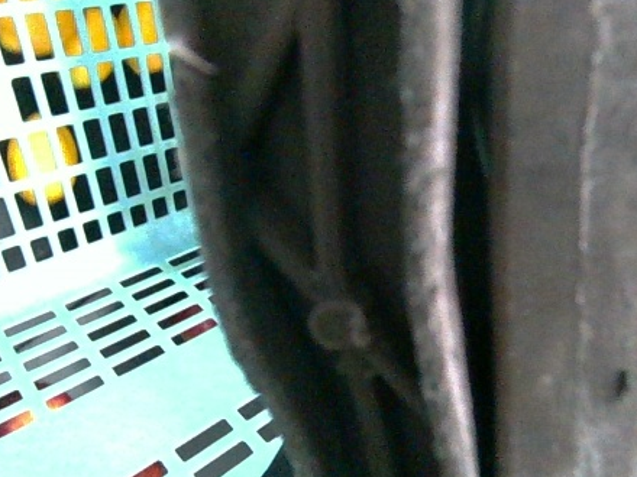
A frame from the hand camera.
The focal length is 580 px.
- Does the point at (15,80) fall at a range of less than 10 cm from the camera? (Y/N)
- N
- For the log: distance between the point at (145,301) and the point at (28,321)?
- roughly 6 cm
- Identify whichever of the point at (93,122) and the point at (97,422) lies farther from the camera.
- the point at (93,122)
- Compare the point at (91,453) with the point at (145,301): which one is closer to the camera?
- the point at (91,453)
- For this image, determine the depth of the point at (28,321).
- roughly 31 cm
